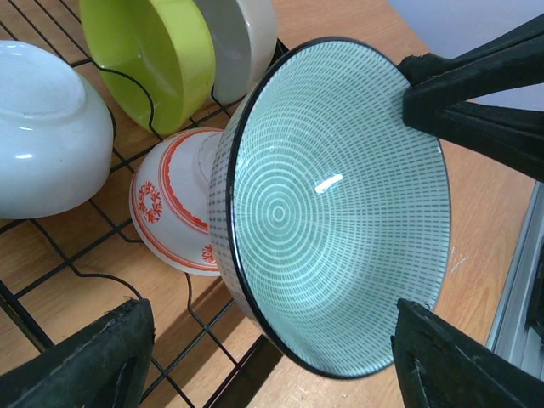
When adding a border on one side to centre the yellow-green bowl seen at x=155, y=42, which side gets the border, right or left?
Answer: left
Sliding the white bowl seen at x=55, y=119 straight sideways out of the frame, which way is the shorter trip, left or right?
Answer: left
